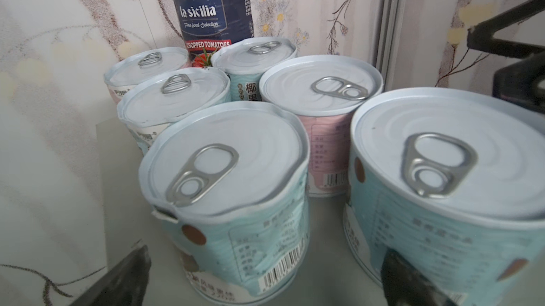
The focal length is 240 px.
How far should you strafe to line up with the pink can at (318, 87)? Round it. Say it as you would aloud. right three centimetres
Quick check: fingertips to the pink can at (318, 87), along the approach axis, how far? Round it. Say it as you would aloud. eight centimetres
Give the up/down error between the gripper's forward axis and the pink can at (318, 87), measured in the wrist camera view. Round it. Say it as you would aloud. up four centimetres
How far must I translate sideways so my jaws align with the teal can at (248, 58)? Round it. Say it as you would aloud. left one centimetre
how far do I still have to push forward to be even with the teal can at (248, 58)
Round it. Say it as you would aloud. fourteen centimetres
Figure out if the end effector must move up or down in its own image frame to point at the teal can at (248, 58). up
